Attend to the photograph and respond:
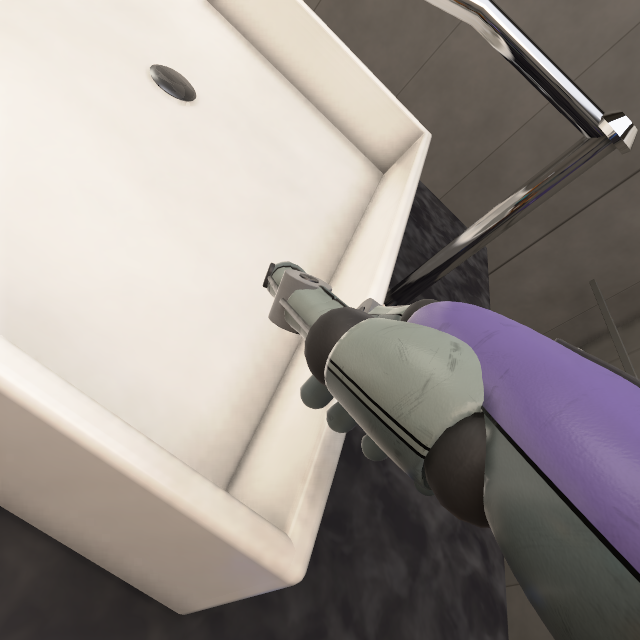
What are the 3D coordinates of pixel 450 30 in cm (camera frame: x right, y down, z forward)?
(38.9, -86.2, 130.2)

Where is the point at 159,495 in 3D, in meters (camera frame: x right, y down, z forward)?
(-0.059, 0.064, 0.160)

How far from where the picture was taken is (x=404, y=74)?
140.0cm

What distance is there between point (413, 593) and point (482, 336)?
330mm

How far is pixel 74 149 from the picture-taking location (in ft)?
1.142

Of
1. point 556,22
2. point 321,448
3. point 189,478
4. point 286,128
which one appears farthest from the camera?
point 556,22

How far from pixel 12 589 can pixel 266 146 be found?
0.494 metres

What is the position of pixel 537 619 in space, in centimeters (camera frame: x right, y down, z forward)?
(60.7, 83.6, 122.0)

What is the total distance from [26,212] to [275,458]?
0.232 metres

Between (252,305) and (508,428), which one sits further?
(252,305)

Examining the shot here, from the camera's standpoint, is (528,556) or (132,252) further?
(132,252)

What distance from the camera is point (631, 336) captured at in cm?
161.8

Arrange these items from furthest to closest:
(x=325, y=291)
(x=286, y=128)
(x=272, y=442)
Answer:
(x=286, y=128)
(x=272, y=442)
(x=325, y=291)

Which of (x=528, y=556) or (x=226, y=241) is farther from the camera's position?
(x=226, y=241)

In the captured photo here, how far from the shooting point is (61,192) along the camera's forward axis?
12.53 inches

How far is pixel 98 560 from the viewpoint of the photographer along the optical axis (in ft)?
0.722

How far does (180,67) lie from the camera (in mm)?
520

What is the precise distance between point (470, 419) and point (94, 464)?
139 millimetres

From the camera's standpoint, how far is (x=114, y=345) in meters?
0.281

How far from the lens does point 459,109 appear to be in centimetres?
141.5

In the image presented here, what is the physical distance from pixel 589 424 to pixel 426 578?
1.186 feet

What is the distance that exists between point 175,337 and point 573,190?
5.104 feet

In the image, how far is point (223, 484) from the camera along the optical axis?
0.277m
